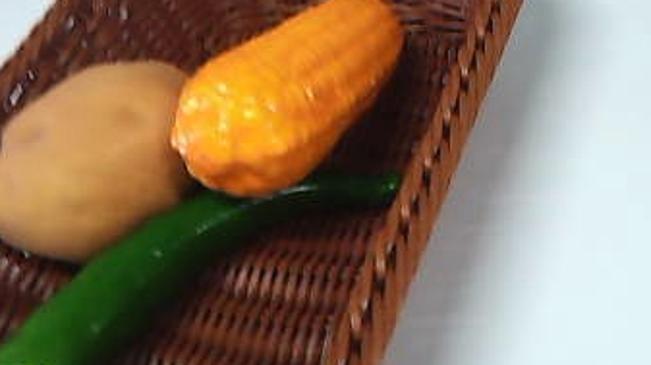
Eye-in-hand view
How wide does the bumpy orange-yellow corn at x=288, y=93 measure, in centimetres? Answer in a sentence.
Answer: Measured across, the bumpy orange-yellow corn at x=288, y=93 comes to 4.8 centimetres.
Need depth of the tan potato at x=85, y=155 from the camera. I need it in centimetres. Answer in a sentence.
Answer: In camera coordinates, the tan potato at x=85, y=155 has a depth of 29.8 centimetres.
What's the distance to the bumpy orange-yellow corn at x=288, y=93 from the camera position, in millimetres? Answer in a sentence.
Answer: Seen from the camera, the bumpy orange-yellow corn at x=288, y=93 lies at a depth of 286 millimetres.
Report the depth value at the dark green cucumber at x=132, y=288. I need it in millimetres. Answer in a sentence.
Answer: The z-distance from the camera to the dark green cucumber at x=132, y=288 is 292 millimetres.
